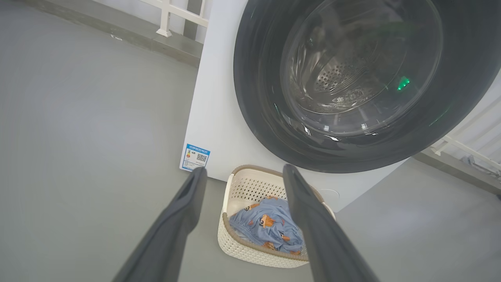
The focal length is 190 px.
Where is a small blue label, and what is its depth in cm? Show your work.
Pixel: (195, 159)
Opposite edges: (184, 156), (206, 163)
Size in pixels = √((206 - 184)² + (163 - 156)²) = 23 px
True size ≈ 6.1 cm
Depth = focal length · true size / size in pixels = 190 · 6.1 / 23 = 50.4 cm
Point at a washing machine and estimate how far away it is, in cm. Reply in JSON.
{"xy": [339, 80], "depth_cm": 43.5}
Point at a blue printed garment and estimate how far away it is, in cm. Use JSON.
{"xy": [263, 221], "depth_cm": 46.7}
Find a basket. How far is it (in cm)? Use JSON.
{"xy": [255, 183], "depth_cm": 56.3}
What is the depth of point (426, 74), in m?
0.372
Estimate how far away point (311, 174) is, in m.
0.555
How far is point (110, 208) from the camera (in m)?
0.436
